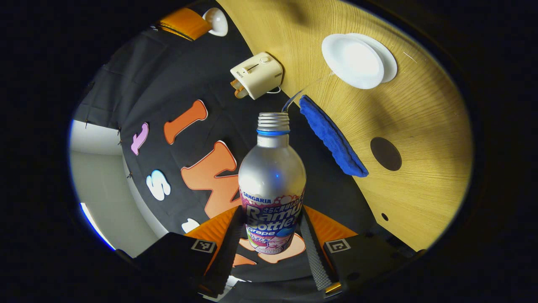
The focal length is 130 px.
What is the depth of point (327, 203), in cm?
48.0
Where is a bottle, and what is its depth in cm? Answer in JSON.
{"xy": [271, 169], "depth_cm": 9.6}
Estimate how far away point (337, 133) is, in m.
0.379
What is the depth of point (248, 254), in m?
0.534
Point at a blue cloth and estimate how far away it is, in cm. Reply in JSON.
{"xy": [325, 129], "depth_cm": 40.7}
